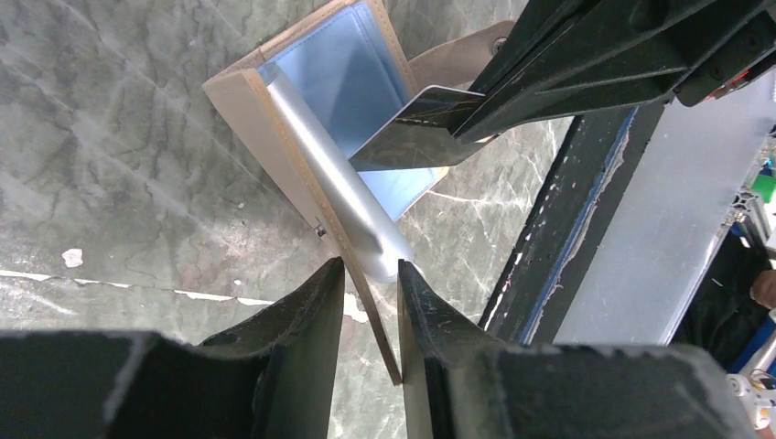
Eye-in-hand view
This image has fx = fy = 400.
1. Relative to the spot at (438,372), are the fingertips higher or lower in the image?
higher
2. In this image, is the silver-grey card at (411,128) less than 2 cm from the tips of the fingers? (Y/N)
N
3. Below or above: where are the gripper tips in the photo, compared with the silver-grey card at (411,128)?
below
